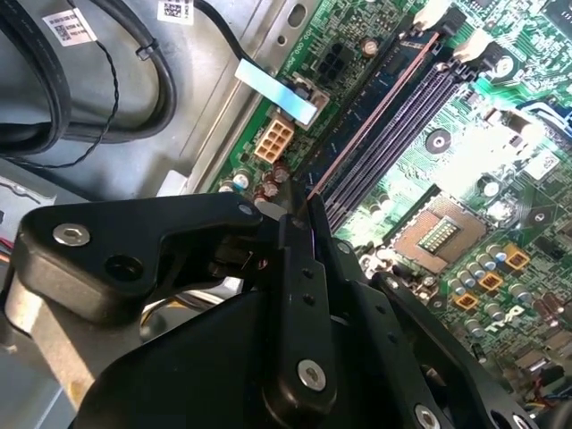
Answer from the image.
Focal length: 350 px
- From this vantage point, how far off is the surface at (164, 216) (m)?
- 0.088 metres.
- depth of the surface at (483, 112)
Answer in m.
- 0.159 metres.
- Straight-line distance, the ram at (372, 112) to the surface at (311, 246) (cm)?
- 6.7 centimetres.
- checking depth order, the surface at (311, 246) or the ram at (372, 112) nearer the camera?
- The surface at (311, 246).
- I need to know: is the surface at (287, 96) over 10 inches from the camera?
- No.
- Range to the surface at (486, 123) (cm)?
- 16.2 centimetres.
